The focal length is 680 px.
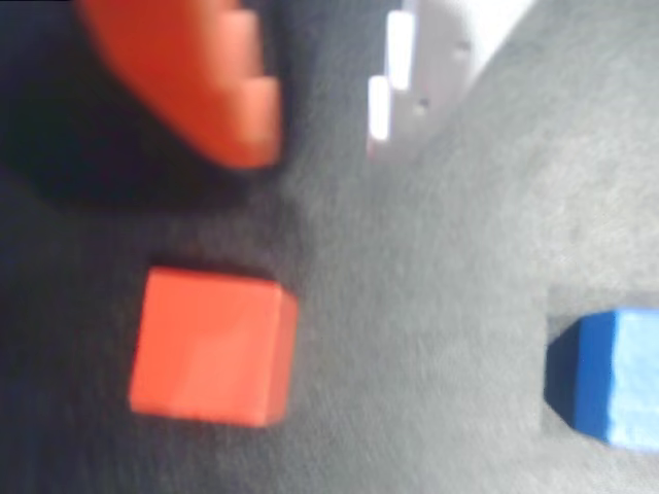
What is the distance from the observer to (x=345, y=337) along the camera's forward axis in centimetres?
13.8

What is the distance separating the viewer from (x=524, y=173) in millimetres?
138

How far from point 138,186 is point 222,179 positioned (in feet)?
0.07

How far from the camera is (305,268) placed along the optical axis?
5.57 inches

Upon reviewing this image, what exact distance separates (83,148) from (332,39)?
6.3cm

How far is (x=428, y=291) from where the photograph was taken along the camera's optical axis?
5.41 inches

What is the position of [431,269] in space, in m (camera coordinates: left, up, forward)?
(-0.016, -0.005, 0.138)

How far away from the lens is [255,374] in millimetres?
114

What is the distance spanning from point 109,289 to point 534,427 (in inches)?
3.71

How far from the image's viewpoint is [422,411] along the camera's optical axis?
0.436 ft

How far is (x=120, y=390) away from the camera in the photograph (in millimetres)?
141

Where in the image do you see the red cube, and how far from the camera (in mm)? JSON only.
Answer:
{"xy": [212, 348], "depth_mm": 116}

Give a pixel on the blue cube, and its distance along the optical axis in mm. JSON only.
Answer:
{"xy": [615, 380], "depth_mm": 112}

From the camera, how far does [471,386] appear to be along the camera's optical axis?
133 mm

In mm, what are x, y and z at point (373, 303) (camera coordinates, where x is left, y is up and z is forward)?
(-4, -12, 138)

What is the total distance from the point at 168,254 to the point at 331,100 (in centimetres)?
4.9
